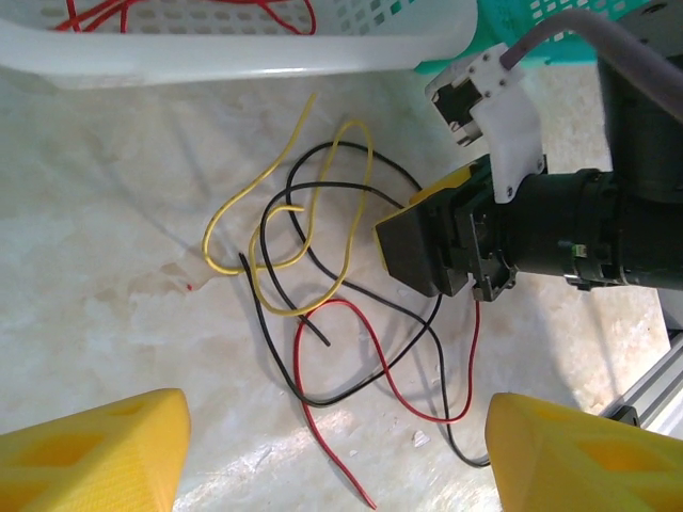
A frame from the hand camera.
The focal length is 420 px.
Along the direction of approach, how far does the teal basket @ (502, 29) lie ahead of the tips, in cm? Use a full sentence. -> Measured along the approach axis, the fingertips are short of the teal basket @ (502, 29) by 22.8 cm.
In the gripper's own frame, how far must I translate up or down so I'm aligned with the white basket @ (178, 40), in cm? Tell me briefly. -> It's 7.7 cm up.
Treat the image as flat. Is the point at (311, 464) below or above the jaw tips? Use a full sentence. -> The point at (311, 464) appears below the jaw tips in the image.
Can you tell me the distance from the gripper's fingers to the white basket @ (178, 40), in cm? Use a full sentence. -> The white basket @ (178, 40) is located 14.3 cm from the end effector's fingertips.
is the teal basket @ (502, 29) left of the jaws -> No.
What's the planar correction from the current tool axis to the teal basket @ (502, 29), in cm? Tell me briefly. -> Move 10.2 cm right and 8.7 cm up.
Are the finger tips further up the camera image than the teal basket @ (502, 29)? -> No.
